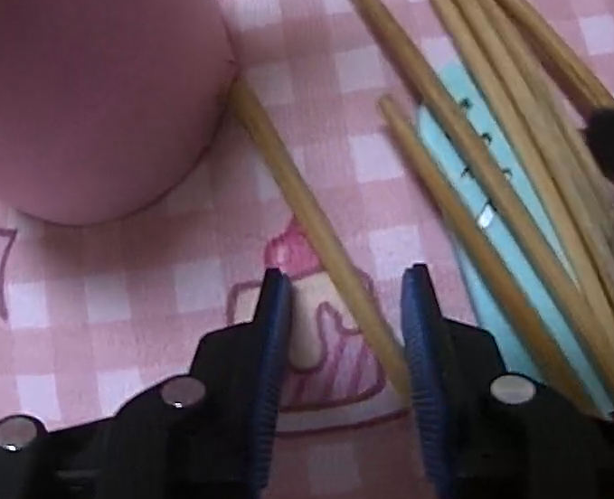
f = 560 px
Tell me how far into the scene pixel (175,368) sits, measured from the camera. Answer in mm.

130 millimeters

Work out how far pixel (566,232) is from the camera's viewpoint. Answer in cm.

12.5 centimeters

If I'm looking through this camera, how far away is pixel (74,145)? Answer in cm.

9.6 centimeters

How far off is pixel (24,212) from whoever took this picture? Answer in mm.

139 millimeters

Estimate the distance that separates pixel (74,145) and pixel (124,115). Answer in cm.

1.1 centimeters

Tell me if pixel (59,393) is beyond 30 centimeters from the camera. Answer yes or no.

no

